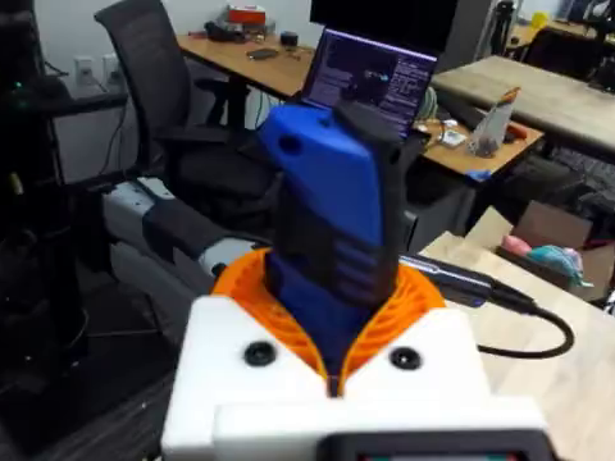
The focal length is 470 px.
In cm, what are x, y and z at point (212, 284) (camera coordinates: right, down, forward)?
(-8.4, 4.8, 41.8)

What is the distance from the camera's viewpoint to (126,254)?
51.8cm

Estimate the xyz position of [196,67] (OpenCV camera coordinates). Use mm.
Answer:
(-553, -819, 2349)

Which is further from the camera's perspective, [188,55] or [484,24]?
[484,24]

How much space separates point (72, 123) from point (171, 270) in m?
1.96

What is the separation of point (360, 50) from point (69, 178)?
5.504 feet

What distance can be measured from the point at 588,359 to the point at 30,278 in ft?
6.11

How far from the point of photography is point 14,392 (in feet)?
4.84

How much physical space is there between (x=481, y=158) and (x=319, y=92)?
1.929 feet

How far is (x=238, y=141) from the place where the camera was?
1.58 metres

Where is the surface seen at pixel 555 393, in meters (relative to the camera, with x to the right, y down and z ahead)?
(0.321, 0.212, 0.601)

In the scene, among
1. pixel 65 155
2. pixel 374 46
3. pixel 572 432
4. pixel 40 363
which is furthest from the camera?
pixel 65 155

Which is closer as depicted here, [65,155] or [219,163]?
[219,163]

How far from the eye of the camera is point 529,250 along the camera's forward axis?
981 millimetres

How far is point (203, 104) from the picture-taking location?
2480 millimetres

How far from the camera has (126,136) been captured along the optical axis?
7.705 feet

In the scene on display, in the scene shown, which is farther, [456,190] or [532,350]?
[456,190]

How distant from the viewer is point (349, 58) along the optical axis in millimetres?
1149

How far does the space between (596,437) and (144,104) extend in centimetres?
146.4

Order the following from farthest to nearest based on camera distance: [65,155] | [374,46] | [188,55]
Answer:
[65,155] > [188,55] > [374,46]

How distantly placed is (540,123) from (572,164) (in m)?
1.64

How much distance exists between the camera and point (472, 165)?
4.566 feet

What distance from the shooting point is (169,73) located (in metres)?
1.71
